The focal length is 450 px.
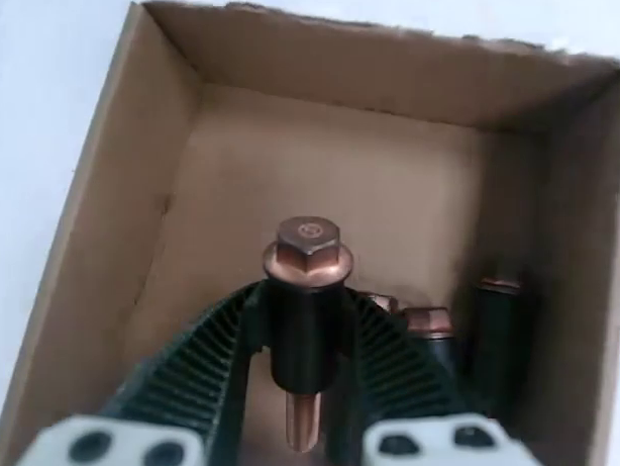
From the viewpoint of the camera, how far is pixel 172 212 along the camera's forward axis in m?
0.197

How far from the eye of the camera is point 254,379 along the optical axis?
0.583 ft

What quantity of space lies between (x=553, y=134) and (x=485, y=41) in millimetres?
57

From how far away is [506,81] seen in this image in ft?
0.506

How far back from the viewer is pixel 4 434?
134 millimetres

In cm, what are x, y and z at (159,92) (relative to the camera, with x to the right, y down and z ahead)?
(-5.8, -5.4, 17.6)

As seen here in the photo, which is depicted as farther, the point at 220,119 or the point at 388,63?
the point at 220,119

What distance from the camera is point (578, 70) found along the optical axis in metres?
0.139

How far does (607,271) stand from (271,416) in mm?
124

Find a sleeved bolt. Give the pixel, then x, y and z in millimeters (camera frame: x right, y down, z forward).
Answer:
(307, 255), at (-1, 6, 113)

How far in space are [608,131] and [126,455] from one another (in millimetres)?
151

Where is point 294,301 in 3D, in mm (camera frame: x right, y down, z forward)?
(-4, 18, 119)

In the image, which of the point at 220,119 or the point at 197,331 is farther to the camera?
the point at 220,119

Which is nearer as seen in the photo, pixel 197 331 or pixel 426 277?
pixel 197 331

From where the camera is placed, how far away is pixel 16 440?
136mm

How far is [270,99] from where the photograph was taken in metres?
0.202

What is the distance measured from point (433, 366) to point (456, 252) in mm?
88

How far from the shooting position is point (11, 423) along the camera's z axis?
134 mm
